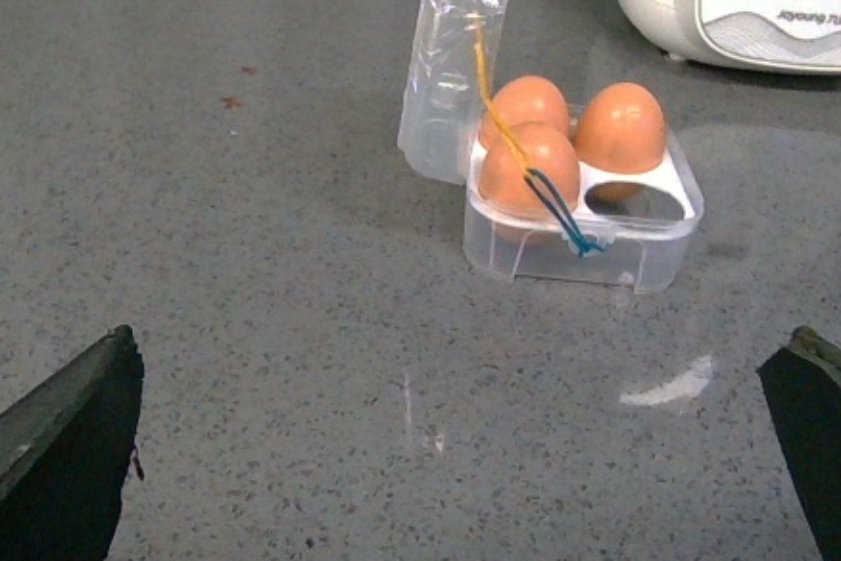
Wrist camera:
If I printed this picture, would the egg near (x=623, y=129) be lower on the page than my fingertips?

No.

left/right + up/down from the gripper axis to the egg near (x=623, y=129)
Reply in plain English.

To center the egg near (x=623, y=129) on the tool axis, the gripper moves 9.9 centimeters to the right and 7.8 centimeters down.

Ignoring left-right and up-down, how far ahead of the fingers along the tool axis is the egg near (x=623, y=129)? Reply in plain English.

Measured along the approach axis, the fingertips are short of the egg near (x=623, y=129) by 23.5 centimeters.

